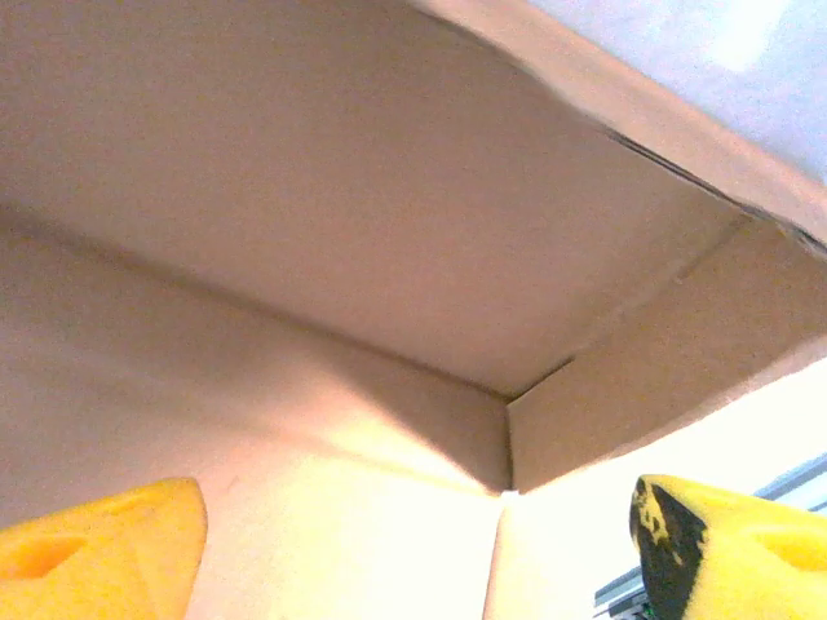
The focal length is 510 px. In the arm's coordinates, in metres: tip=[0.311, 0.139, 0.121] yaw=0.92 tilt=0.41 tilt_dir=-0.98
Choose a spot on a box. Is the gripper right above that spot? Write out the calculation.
Box: pixel (366, 265)
Going straight down, the gripper lands at: (457, 170)
Gap right in the image ≈ -0.033 m
Gap up in the image ≈ -0.045 m
Image right, in the arm's axes = (cos(yaw), sin(yaw)) = (cos(0.92), sin(0.92)) = (0.606, 0.796)
Image up, in the arm's axes = (-sin(yaw), cos(yaw)) = (-0.796, 0.606)
Move = gap right × image right + gap up × image up = -0.033 × (0.606, 0.796) + (-0.045) × (-0.796, 0.606) = (0.016, -0.054) m
Target = tip + move = (0.311, 0.139) + (0.016, -0.054) = (0.327, 0.085) m
Distance to move = √(0.016² + (-0.054)²) = 0.056 m
Lined up (within 0.02 m)? 0.056 ≥ 0.02, so no
